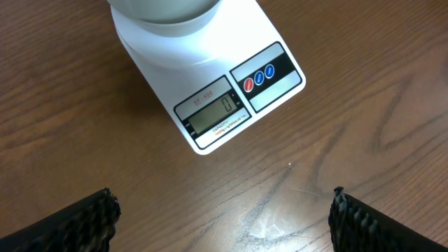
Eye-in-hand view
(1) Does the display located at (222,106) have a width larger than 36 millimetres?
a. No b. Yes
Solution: a
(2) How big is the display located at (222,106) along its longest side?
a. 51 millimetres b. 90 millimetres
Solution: a
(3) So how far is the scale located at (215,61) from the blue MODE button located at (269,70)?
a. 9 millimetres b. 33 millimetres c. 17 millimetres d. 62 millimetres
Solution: d
